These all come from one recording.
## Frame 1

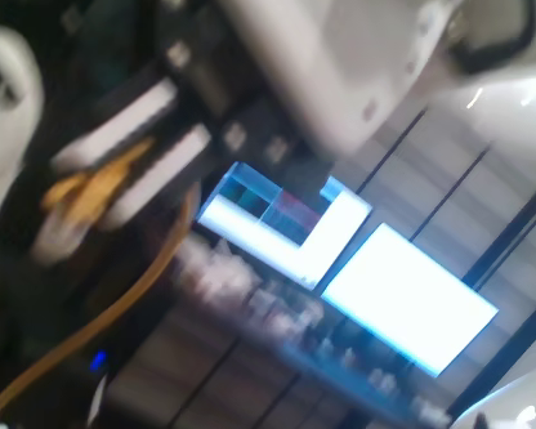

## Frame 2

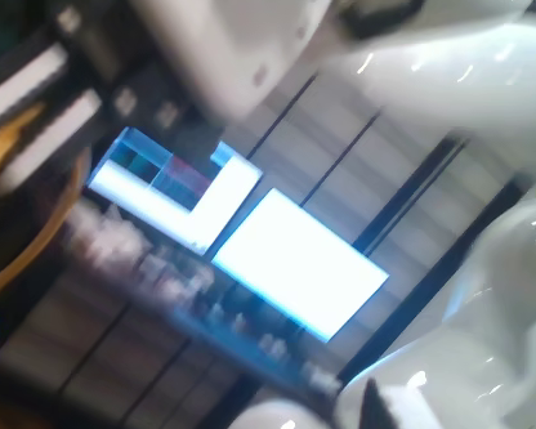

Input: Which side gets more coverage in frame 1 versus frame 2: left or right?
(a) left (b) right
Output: a
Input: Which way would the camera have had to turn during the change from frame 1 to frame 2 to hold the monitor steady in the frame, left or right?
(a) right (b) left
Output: b
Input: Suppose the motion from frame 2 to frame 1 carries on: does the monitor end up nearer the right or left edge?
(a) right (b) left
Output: a
